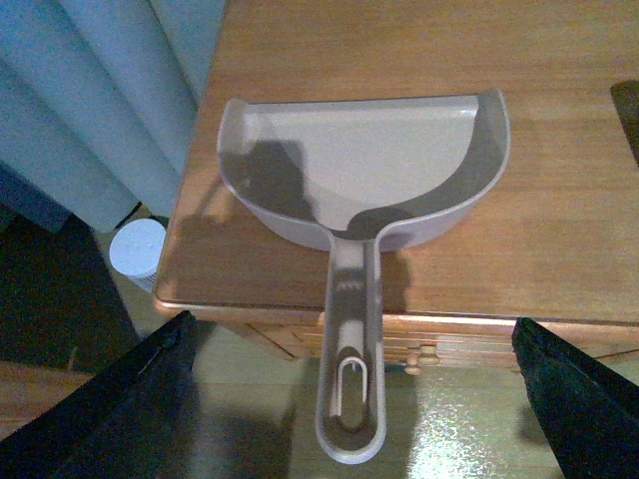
- Where's the dustpan located at (x=359, y=159) relative to the claw, left or right?
- In the photo, the dustpan located at (x=359, y=159) is found to the right of the gripper.
- How far is the dustpan located at (x=359, y=159) in front of your fingers, counting only the direction they point in m?
- Ignoring sideways offset, the dustpan located at (x=359, y=159) is ahead of the fingertips along the tool axis by 0.250 metres.
